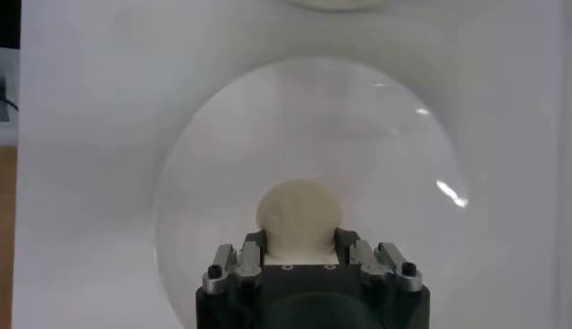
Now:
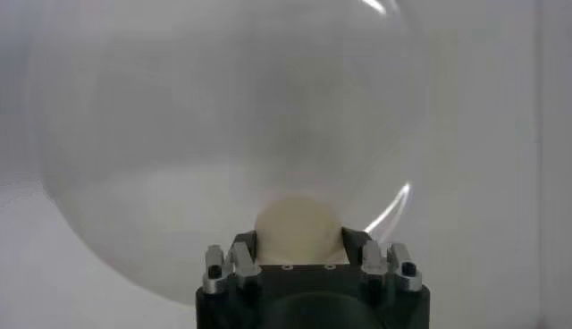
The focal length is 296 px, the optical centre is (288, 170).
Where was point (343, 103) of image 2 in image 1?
[398, 214]
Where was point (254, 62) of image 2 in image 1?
[333, 174]
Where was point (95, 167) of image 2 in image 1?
[194, 245]
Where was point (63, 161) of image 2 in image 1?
[172, 238]
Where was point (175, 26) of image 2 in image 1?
[279, 141]
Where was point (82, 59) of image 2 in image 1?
[206, 160]
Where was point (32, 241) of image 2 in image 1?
[130, 300]
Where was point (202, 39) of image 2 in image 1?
[297, 153]
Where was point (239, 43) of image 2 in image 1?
[325, 158]
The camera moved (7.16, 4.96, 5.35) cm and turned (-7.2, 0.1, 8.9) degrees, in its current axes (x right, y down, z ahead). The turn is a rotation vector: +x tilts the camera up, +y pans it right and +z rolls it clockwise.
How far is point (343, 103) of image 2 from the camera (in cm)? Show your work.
Same point in image 1: (398, 214)
Lens distortion: small
With the camera's turn undone = (398, 214) rotated by (7.2, -0.1, -8.9) degrees = (399, 159)
Disparity in x = 399 - 343 = 56 px
Pixels from centre = 399 - 288 = 111 px
Depth = (focal length * move right - pixels from centre * move ahead) / disparity = (296 * 7.16 - 111 * 5.35) / 56 = (2119.36 - 593.85) / 56 = 1525.51 / 56 = 27.2 cm
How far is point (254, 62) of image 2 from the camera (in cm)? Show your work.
Same point in image 1: (333, 174)
Lens distortion: small
With the camera's turn undone = (333, 174) rotated by (7.2, -0.1, -8.9) degrees = (330, 130)
Disparity in x = 330 - 254 = 76 px
Pixels from centre = 330 - 288 = 42 px
Depth = (focal length * move right - pixels from centre * move ahead) / disparity = (296 * 7.16 - 42 * 5.35) / 76 = (2119.36 - 224.7) / 76 = 1894.66 / 76 = 24.9 cm
